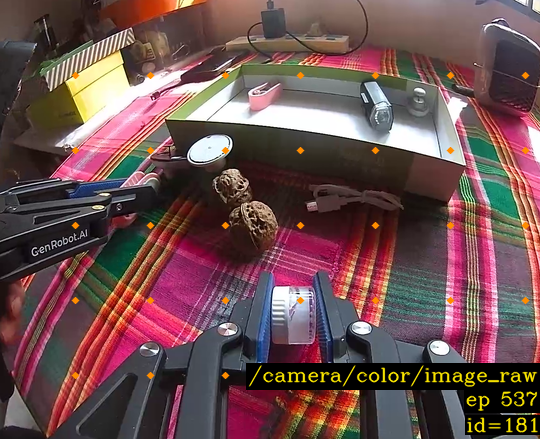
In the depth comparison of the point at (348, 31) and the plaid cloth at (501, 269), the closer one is the plaid cloth at (501, 269).
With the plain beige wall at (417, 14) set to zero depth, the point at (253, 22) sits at 6.5 in.
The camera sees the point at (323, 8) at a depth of 16.7 in.
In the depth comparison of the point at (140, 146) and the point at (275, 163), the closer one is the point at (275, 163).
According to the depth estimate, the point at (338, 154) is 6.5 in from the camera.
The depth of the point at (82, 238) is 3.9 in.
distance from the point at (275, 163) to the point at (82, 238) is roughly 5.8 in
